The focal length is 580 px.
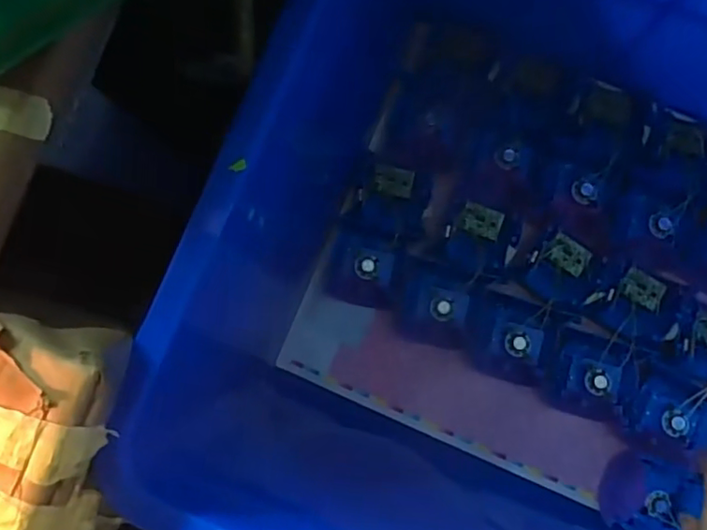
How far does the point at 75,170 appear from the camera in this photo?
1.036 feet

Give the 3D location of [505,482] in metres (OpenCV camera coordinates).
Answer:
(0.157, 0.225, 0.595)

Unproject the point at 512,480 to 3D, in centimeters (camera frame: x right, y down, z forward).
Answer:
(16.6, 22.5, 59.9)

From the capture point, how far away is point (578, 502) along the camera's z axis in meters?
0.596

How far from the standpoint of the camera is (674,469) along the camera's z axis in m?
0.572

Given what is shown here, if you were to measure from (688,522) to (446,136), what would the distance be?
0.423m

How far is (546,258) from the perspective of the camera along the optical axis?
0.610 meters

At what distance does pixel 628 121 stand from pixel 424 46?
0.757ft

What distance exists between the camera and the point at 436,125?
0.610m

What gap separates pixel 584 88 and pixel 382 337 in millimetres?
342

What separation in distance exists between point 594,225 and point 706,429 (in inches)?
9.08

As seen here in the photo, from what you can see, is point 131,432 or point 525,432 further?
point 525,432

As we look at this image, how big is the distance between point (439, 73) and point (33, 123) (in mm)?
450

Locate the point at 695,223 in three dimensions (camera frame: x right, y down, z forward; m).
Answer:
(0.352, -0.043, 0.592)

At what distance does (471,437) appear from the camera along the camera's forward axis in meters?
0.608

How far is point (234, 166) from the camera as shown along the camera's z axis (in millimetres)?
305

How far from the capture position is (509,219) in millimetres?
609

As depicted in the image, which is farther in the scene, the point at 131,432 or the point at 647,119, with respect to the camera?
the point at 647,119

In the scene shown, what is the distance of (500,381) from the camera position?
0.614 metres

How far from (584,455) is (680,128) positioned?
362 mm

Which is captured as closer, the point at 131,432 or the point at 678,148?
the point at 131,432
